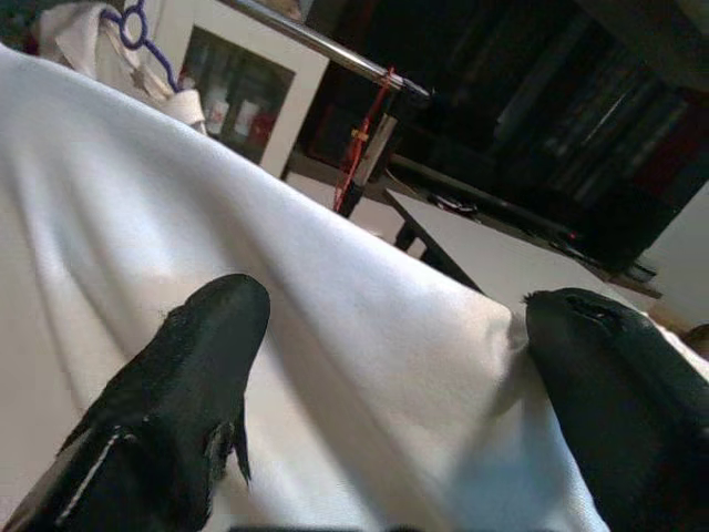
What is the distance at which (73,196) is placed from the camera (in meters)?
0.12

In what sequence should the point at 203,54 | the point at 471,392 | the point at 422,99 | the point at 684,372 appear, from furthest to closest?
1. the point at 203,54
2. the point at 422,99
3. the point at 471,392
4. the point at 684,372

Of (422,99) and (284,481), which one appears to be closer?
(284,481)

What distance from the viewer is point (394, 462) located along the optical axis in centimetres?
9.4

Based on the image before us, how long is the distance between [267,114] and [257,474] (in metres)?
0.95

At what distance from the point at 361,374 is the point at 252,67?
3.096 ft

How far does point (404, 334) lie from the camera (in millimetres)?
95

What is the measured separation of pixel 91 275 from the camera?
12.2 centimetres

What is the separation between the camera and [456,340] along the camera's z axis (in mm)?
94

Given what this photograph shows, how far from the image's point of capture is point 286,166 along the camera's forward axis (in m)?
0.99

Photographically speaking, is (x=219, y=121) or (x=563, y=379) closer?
(x=563, y=379)

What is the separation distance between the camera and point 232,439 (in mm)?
79

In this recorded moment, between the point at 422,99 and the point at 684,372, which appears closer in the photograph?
the point at 684,372

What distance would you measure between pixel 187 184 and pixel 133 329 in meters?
0.04

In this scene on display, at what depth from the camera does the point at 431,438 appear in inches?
3.62

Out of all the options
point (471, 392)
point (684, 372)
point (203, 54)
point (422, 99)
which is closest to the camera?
point (684, 372)

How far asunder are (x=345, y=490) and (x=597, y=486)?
51mm

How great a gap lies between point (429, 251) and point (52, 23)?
620 mm

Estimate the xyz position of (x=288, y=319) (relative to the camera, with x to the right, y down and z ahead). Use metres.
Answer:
(-0.016, 0.012, 0.104)

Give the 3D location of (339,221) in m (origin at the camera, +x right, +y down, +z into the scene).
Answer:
(-0.004, -0.011, 0.103)

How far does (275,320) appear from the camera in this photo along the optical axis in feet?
0.34

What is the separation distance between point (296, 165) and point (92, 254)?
90.3cm

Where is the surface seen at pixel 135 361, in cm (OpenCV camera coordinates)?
(-3.4, 1.4, 6.8)
